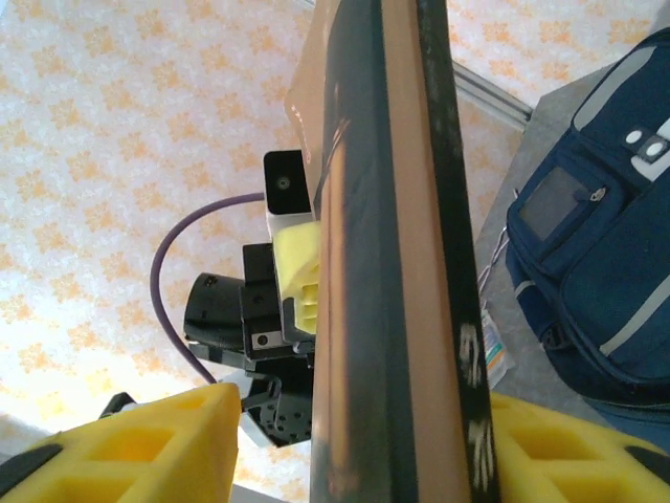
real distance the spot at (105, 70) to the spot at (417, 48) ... 84 cm.
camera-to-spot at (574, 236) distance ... 44 cm.
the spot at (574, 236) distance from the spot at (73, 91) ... 83 cm.
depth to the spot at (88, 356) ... 75 cm.
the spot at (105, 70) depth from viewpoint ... 73 cm.
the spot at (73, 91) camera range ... 72 cm.
